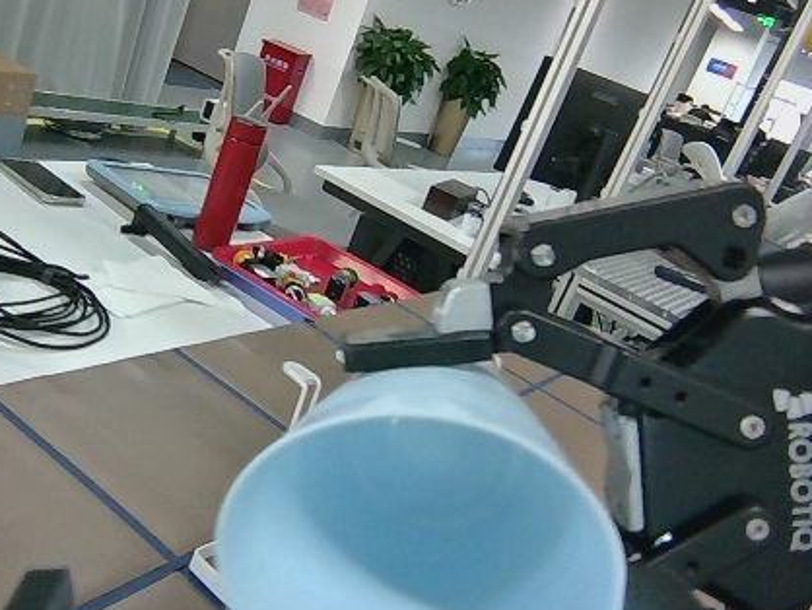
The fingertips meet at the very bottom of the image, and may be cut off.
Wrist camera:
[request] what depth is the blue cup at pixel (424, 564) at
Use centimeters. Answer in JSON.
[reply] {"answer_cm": 20}
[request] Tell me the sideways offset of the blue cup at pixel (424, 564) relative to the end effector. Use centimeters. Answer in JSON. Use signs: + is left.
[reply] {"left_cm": -2}
